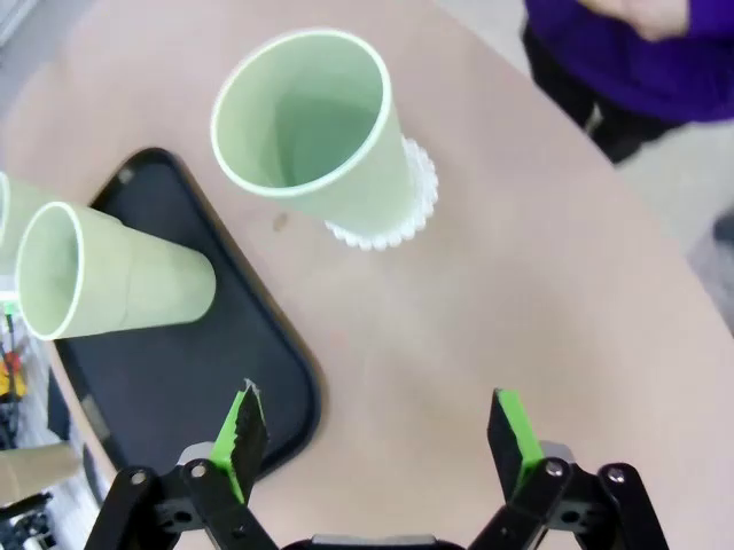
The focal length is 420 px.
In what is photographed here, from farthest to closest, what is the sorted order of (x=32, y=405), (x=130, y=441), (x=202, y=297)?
(x=32, y=405) → (x=130, y=441) → (x=202, y=297)

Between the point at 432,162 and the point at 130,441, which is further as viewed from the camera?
the point at 130,441

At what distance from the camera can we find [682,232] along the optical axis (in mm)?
1059

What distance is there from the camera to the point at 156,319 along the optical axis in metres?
0.282

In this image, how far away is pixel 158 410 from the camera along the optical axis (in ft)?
1.164

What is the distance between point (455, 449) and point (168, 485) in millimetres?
247

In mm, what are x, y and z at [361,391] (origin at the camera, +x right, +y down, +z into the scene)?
(-8, 81, 313)

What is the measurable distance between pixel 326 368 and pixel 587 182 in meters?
0.250

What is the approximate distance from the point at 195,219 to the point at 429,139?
21.8 centimetres

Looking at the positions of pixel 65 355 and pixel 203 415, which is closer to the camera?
pixel 203 415

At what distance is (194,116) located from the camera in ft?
1.224

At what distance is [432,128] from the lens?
31.4 centimetres

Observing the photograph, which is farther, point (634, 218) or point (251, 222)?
point (251, 222)

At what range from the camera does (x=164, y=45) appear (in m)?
0.402

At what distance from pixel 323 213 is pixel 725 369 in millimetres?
329

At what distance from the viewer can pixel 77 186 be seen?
412 mm

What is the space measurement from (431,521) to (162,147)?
1.429ft

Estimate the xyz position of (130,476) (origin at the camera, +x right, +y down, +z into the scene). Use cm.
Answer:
(-6.1, 4.8, 8.5)

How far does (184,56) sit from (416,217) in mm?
333

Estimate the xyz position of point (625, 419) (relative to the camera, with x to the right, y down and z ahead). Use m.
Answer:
(0.193, 0.102, 0.264)

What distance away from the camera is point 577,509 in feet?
0.270

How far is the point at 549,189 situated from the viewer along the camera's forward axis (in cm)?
29.0

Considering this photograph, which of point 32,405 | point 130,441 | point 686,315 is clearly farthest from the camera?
point 32,405
